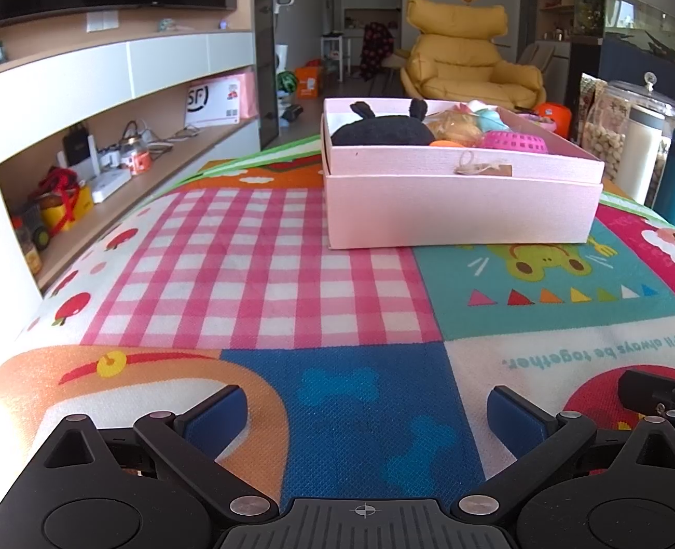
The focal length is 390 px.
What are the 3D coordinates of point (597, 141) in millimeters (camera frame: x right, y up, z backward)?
(545, 294, -656)

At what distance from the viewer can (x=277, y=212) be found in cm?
30.0

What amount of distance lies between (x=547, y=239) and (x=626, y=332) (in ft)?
0.319

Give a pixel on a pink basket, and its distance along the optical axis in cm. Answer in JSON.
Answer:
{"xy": [516, 142], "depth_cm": 26.8}

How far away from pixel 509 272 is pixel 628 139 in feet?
1.691

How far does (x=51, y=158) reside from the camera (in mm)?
983

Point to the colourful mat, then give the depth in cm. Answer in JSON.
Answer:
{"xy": [279, 273], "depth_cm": 23.0}

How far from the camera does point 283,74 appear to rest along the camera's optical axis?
8.298 ft

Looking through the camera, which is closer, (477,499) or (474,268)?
(477,499)

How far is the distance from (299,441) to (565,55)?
4257mm

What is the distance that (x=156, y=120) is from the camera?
1624mm

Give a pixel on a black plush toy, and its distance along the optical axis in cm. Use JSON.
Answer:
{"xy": [379, 130], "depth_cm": 27.0}

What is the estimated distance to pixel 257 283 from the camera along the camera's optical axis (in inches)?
8.71

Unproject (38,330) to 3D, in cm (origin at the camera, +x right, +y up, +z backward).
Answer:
(-19.4, -3.2, -19.4)

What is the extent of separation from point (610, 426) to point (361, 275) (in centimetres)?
15.7

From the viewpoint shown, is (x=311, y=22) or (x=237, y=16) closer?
(x=237, y=16)

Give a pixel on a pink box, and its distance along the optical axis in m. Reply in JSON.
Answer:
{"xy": [462, 205], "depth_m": 0.237}

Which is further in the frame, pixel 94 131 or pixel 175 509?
pixel 94 131

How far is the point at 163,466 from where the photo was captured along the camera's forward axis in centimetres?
7.2

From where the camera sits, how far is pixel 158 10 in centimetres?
119.9

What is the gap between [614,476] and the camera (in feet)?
0.176
